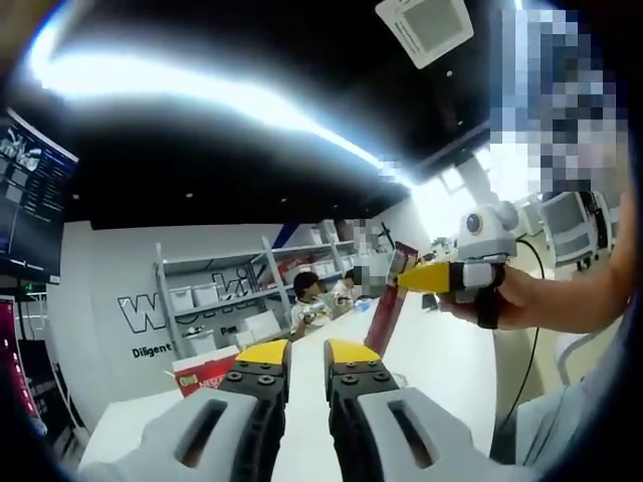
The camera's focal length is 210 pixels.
Which is farther from the spot the photo was taken from, the slim red coffee pouch at (x=390, y=301) or the white table at (x=442, y=372)?
the white table
Taking depth into account, what's the distance between the slim red coffee pouch at (x=390, y=301) and the white table at (x=442, y=372)?
around 34 cm
whats closer to the camera the spot at pixel (x=260, y=183) or the spot at pixel (x=332, y=242)
the spot at pixel (x=260, y=183)
please estimate depth for the spot at pixel (x=463, y=180)
around 447 cm
